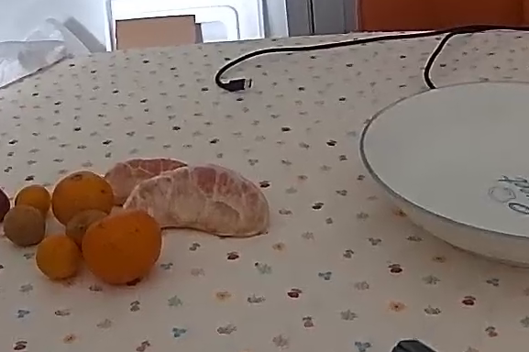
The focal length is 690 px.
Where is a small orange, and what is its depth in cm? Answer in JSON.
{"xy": [122, 247], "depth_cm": 36.1}
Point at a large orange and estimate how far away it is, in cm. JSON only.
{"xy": [81, 192], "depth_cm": 42.1}
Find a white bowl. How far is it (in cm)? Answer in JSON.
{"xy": [513, 172], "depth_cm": 40.3}
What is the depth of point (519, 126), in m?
0.430
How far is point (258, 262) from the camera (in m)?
0.373
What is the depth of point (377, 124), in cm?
42.0
